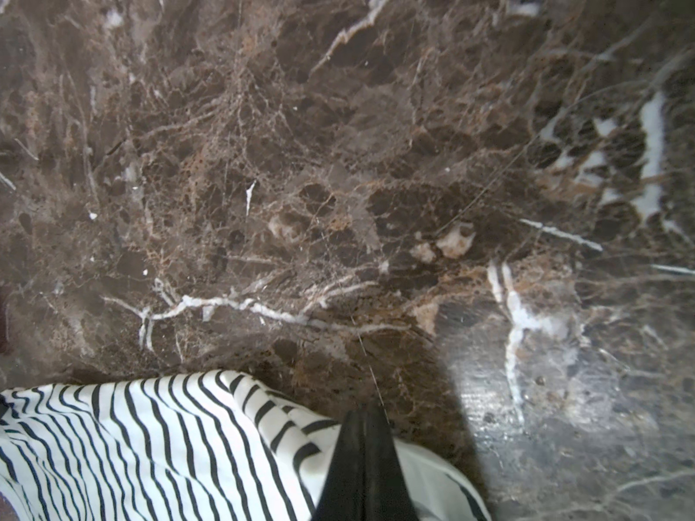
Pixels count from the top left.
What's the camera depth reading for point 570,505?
12.7 cm
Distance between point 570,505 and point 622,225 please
11.9 cm
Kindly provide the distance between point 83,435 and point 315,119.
32.3 cm
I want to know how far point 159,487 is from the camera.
24.6 cm
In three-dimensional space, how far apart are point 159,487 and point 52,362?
14.3 cm
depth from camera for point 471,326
12.9 cm
